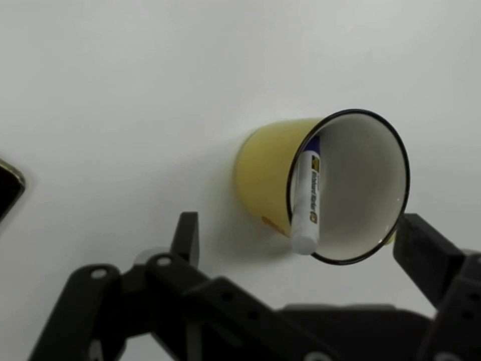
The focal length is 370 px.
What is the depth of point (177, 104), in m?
0.259
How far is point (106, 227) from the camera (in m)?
0.252
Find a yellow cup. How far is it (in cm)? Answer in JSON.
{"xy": [363, 152], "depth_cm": 26.0}
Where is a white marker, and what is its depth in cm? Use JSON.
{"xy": [305, 219], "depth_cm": 19.3}
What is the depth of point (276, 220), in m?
0.229
